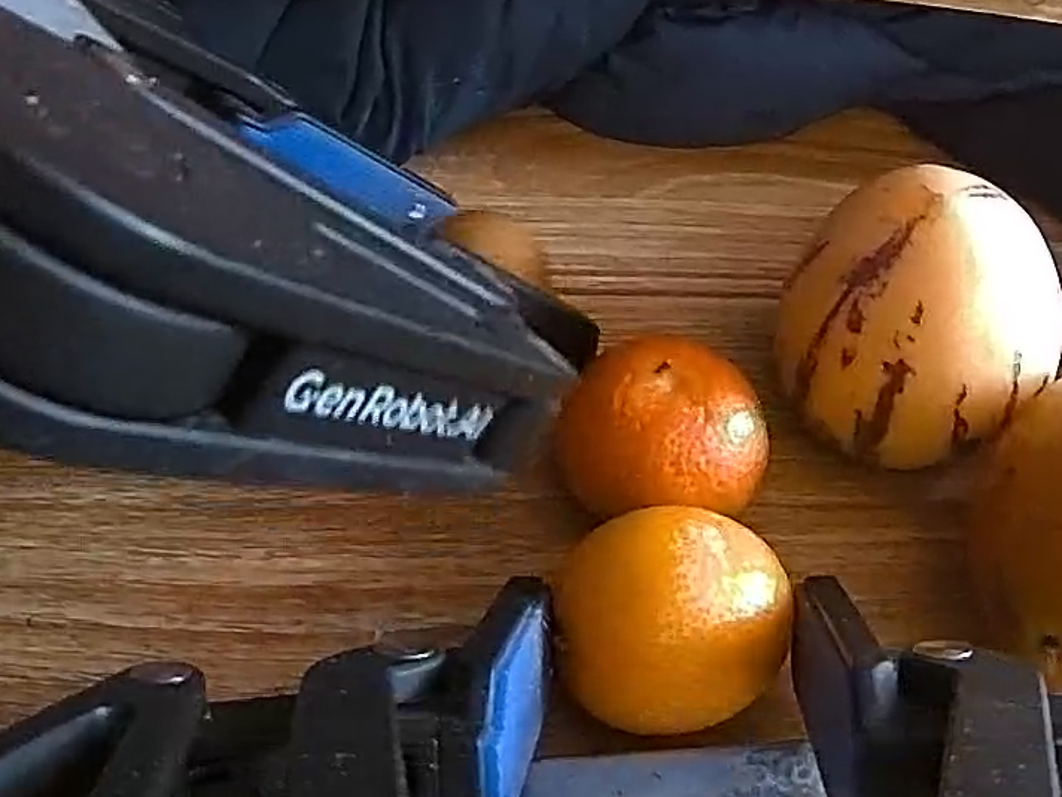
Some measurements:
If you covered the left half of this photo with your hand, would most of the striped melon-like fruit @ [922, 318] still be visible? Answer in JSON. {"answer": "yes"}
If a divider were set up midway between the striped melon-like fruit @ [922, 318] and the orange mandarin @ [672, 618], which compartment would the striped melon-like fruit @ [922, 318] end up in, from the camera's view: left or right? Answer in JSON. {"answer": "right"}
